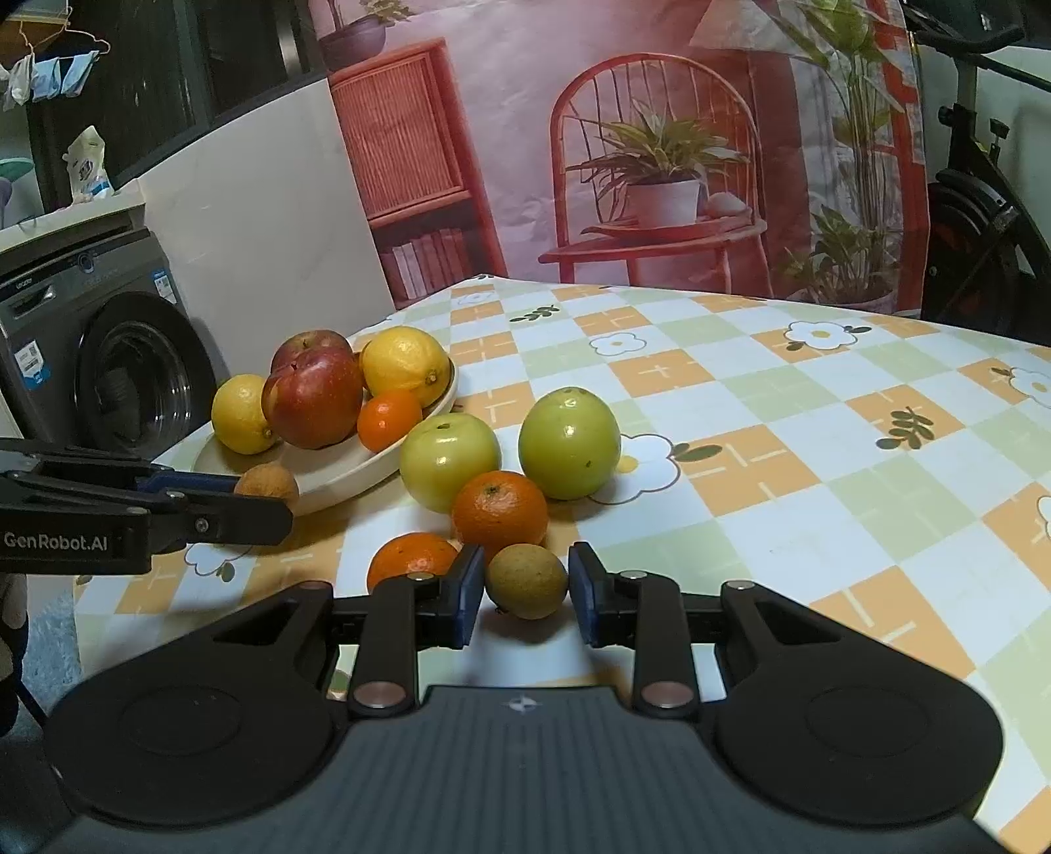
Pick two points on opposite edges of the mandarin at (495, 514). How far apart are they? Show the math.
Actual size ≈ 3.9 cm
Edges: (452, 529), (544, 498)
Apparent size = sqrt((544 - 452)^2 + (529 - 498)^2) = 97 px
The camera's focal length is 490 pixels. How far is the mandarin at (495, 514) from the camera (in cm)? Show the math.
Distance from the camera = focal length * actual size / apparent size = 490 * 3.9 / 97 = 19.7 cm
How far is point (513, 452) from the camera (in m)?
0.266
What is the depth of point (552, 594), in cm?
13.4
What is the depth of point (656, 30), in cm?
63.1
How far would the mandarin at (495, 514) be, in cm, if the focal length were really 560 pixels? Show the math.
Distance from the camera = focal length * actual size / apparent size = 560 * 3.9 / 97 = 22.5 cm
